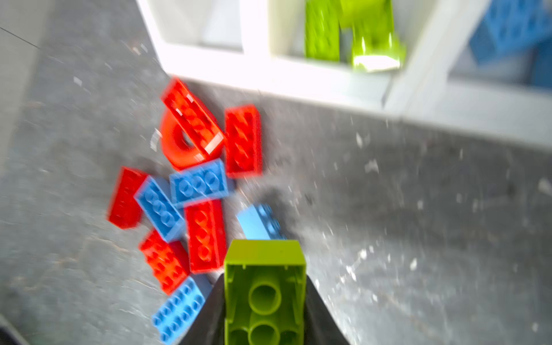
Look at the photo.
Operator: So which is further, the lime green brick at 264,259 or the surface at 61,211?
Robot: surface at 61,211
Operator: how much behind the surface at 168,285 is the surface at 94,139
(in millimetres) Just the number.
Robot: 92
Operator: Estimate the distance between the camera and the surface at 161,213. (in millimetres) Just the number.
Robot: 212
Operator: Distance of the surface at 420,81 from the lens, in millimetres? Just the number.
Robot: 125
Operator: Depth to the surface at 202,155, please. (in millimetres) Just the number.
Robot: 200
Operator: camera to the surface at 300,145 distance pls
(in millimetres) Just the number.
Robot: 194
